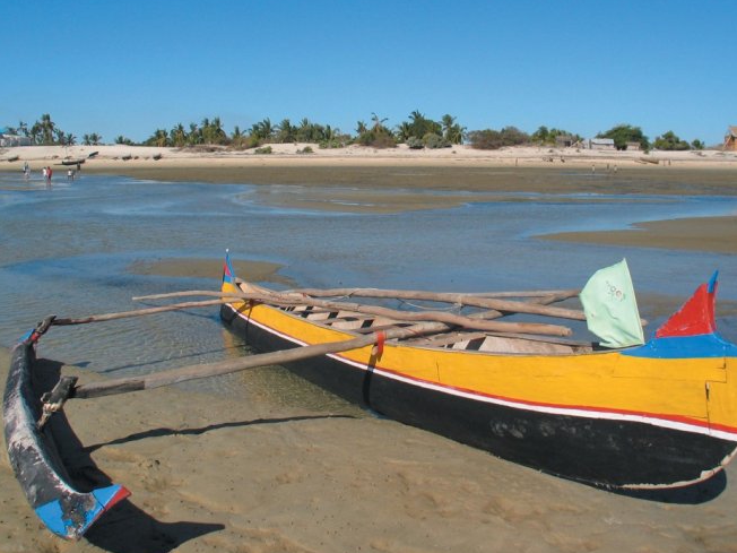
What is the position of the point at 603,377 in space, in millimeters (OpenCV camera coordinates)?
(1385, 592, 4128)

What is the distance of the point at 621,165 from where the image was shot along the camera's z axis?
52435 mm

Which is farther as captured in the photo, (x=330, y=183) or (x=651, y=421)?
(x=330, y=183)

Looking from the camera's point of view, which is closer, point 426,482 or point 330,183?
point 426,482

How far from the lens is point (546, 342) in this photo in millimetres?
5634

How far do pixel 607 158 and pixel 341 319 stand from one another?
56.0 m

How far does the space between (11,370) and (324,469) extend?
3084mm

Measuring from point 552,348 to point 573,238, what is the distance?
10499 millimetres

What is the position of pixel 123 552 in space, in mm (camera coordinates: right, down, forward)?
(-1239, 1396, 3621)

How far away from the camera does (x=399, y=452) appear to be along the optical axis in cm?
498

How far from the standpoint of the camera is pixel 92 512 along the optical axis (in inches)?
135

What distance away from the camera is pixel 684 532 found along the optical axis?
155 inches

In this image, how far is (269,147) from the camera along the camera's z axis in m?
74.0

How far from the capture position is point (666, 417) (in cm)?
391

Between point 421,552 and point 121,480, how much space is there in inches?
79.5

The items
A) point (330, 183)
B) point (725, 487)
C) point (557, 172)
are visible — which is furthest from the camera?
point (557, 172)

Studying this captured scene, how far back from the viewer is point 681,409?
3.85m

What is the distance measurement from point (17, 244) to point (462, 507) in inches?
545

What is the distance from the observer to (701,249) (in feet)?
44.8

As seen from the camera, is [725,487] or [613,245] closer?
[725,487]

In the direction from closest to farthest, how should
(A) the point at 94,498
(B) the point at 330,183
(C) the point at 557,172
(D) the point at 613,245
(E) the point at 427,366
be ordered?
(A) the point at 94,498 → (E) the point at 427,366 → (D) the point at 613,245 → (B) the point at 330,183 → (C) the point at 557,172

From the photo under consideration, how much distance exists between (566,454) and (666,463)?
0.62 m

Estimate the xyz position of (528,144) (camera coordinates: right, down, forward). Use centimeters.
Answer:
(1599, -1323, 6924)
